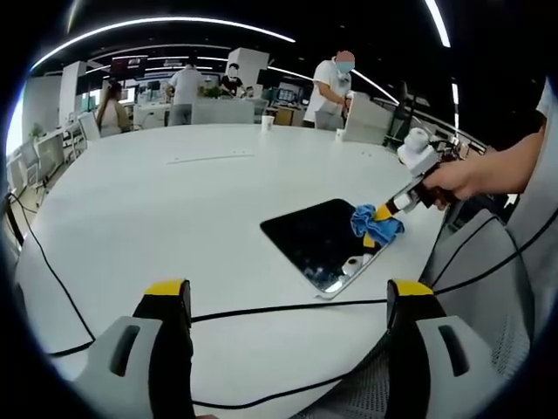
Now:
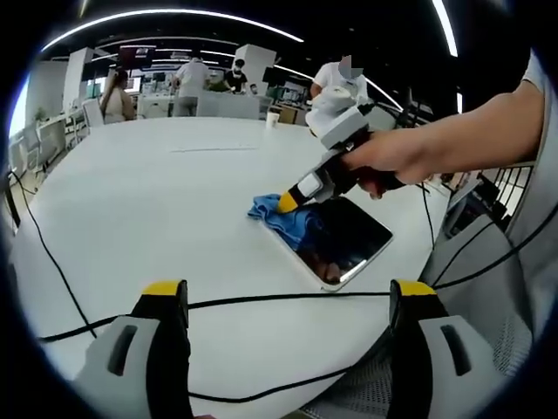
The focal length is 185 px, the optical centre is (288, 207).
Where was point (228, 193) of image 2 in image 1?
[225, 204]
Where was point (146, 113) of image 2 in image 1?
[143, 122]
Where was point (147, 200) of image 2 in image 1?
[146, 216]
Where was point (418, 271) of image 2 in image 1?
[418, 271]
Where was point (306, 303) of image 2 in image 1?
[303, 312]
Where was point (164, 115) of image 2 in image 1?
[160, 124]
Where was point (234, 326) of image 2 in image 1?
[235, 337]
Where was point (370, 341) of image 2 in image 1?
[367, 346]
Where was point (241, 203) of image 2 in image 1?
[237, 214]
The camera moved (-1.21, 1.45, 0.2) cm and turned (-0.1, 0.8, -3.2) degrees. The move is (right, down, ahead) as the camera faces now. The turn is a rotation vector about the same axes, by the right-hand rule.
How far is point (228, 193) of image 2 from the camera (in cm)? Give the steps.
In image 1: (225, 204)
Lens distortion: small
With the camera's turn undone = (225, 204) rotated by (0.1, -0.8, 3.2) degrees = (222, 200)
Shift in y = 200 − 193 = 7 px, too small to triangulate
Estimated depth ≈ 34.2 cm
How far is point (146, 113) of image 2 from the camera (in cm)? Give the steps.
In image 1: (143, 122)
Lens distortion: too large to triangulate
Estimated depth ≈ 172.3 cm
